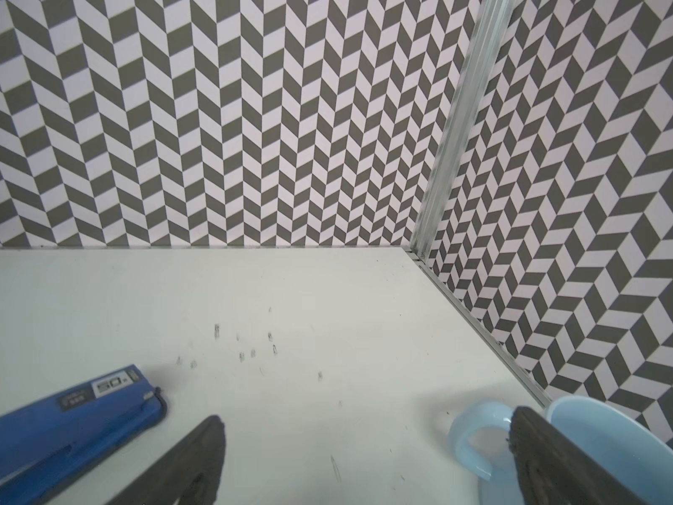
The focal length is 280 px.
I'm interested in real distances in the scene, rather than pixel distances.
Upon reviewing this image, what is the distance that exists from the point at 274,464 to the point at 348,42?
0.448 metres

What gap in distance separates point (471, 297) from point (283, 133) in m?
0.380

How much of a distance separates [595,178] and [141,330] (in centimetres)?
49.3

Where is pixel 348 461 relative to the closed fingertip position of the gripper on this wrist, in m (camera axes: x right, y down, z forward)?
(0.002, 0.100, 0.125)

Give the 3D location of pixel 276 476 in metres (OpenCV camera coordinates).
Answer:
(-0.043, 0.151, 0.200)

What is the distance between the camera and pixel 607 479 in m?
0.062

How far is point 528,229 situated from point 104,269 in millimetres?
545

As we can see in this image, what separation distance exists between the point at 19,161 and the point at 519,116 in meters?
0.626

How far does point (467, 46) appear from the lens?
1.392ft

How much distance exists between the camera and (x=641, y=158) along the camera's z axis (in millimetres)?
258

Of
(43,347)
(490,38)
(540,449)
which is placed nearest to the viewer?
(540,449)

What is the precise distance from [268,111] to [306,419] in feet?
1.170

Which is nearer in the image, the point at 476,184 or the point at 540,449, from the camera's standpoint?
the point at 540,449

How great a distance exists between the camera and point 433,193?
510 mm

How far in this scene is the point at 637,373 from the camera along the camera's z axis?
0.861 feet

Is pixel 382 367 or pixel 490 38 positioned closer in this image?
pixel 382 367

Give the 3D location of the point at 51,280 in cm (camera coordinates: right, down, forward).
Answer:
(-31.9, 3.0, 32.4)

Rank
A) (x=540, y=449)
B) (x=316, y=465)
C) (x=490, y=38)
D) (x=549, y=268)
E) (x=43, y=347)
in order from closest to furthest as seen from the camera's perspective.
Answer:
1. (x=540, y=449)
2. (x=316, y=465)
3. (x=43, y=347)
4. (x=549, y=268)
5. (x=490, y=38)

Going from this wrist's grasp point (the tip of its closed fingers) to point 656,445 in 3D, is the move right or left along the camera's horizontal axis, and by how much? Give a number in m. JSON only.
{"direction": "right", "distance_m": 0.183}

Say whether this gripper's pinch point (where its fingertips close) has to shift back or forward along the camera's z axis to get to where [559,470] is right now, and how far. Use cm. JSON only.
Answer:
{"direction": "back", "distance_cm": 2.6}

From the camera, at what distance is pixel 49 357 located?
246 mm

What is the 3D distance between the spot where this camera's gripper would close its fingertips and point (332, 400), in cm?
18.4

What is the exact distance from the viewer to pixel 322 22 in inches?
14.41

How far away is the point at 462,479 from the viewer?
0.726 ft

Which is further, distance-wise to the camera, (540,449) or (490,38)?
(490,38)

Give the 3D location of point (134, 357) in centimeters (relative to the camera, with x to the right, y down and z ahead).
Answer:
(-18.5, 9.0, 26.0)

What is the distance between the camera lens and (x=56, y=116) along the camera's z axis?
338mm
